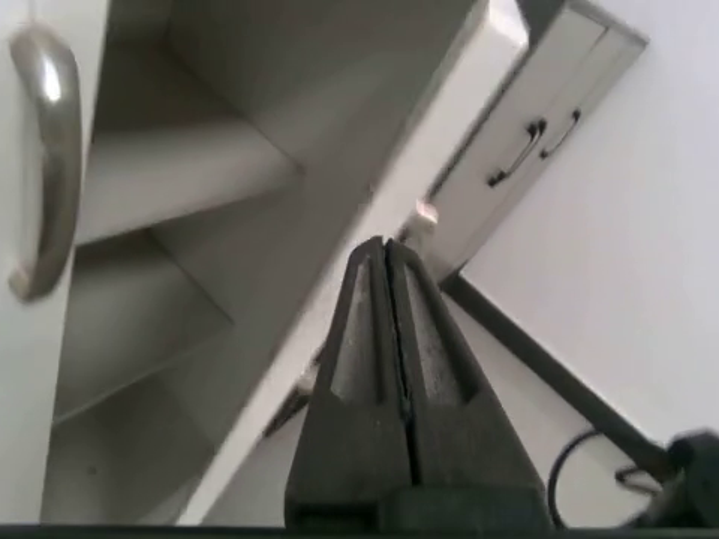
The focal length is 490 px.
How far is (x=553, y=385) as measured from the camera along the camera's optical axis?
1393 mm

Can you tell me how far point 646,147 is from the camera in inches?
43.81

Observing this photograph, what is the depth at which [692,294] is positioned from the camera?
3.762 feet

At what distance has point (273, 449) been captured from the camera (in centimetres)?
87.7

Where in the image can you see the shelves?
(167, 165)

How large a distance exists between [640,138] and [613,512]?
2.852ft

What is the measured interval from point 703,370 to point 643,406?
0.579 feet

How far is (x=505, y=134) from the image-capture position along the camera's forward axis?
0.66 meters

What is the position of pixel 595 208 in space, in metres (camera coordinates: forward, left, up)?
(1.212, -0.581, 0.150)

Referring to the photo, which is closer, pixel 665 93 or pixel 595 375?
pixel 665 93

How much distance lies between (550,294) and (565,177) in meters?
0.32

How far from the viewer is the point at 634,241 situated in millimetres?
1185

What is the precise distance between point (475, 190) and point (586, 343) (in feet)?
2.49

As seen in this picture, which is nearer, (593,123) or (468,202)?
(468,202)

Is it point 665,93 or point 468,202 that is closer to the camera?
point 468,202

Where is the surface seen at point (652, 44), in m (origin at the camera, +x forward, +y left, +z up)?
(1.050, -0.624, 0.481)

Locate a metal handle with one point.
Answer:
[45, 165]

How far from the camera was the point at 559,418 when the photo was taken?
1314mm

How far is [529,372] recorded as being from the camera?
1.41 m
